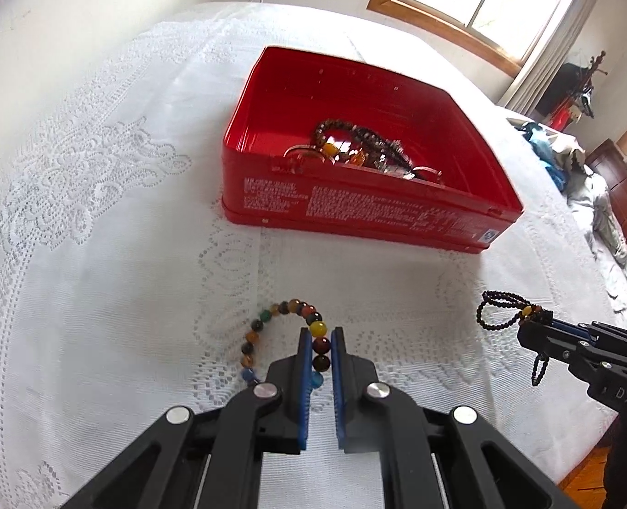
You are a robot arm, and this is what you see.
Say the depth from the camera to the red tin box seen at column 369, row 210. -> 195 millimeters
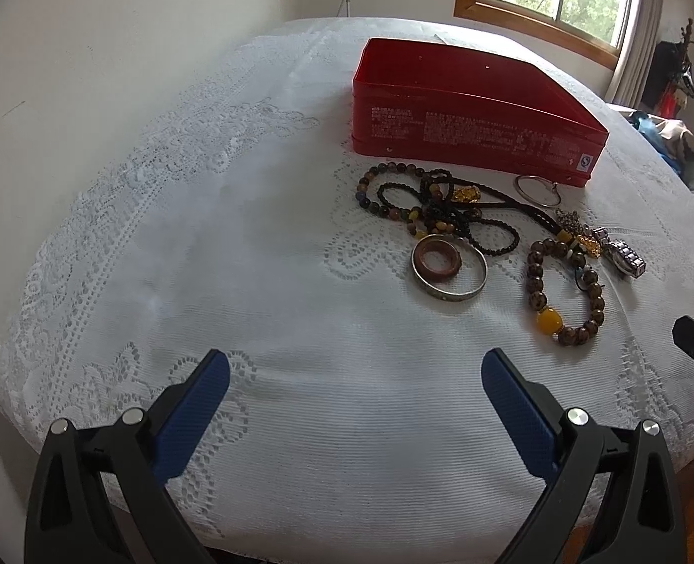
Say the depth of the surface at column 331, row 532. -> 103 millimeters
